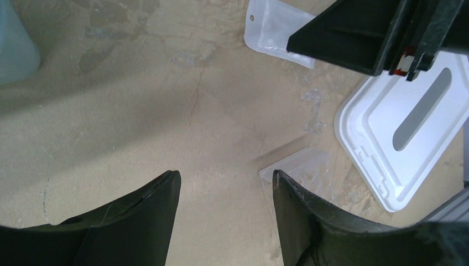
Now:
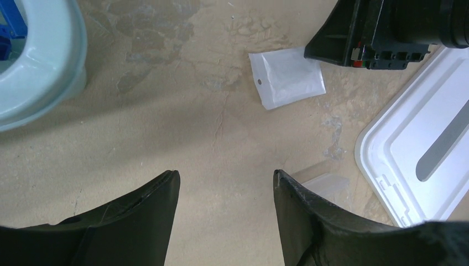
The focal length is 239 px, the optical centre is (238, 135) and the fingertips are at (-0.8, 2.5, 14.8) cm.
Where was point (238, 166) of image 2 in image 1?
[216, 145]
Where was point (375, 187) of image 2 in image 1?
[354, 158]
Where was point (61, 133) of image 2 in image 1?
[18, 119]
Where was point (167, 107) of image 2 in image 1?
[136, 86]
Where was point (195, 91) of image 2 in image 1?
[166, 68]
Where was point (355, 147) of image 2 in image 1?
[335, 120]
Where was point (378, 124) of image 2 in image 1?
[356, 98]
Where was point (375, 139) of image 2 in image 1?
[353, 112]
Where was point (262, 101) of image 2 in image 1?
[238, 77]
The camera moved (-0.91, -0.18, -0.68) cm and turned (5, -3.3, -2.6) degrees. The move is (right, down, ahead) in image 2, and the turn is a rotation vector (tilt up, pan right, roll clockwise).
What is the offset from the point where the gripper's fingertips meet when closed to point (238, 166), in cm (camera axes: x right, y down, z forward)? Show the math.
In image 1: (216, 145)
Lens distortion: small
With the camera's turn undone = (216, 145) rotated by (-5, 3.3, 2.6) degrees = (229, 165)
Parallax in x = 229 - 238 = -9 px, too small to triangulate
Estimated depth ≈ 25.5 cm
Right of the camera = (x - centre x) · depth / focal length = (238 - 238) · 25.5 / 239 = 0.0 cm
Down from the camera = (y - centre y) · depth / focal length = (166 - 135) · 25.5 / 239 = 3.3 cm
Offset = (right, down, depth) - fingertips = (0.0, 3.3, 25.5) - (-0.8, 2.5, 14.8) = (0.8, 0.8, 10.7) cm
Would the fingertips close on that exact spot? no
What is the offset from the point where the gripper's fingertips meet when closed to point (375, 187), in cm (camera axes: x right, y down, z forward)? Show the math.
In image 1: (354, 158)
Lens distortion: small
With the camera's turn undone = (354, 158) rotated by (-5, 3.3, 2.6) degrees = (372, 186)
Parallax in x = 372 - 375 = -3 px, too small to triangulate
Estimated depth ≈ 31.9 cm
Right of the camera ≈ 18.6 cm
Down from the camera ≈ 7.0 cm
Offset = (right, down, depth) - fingertips = (18.6, 7.0, 31.9) - (-0.8, 2.5, 14.8) = (19.4, 4.5, 17.1) cm
Would the fingertips close on that exact spot? no
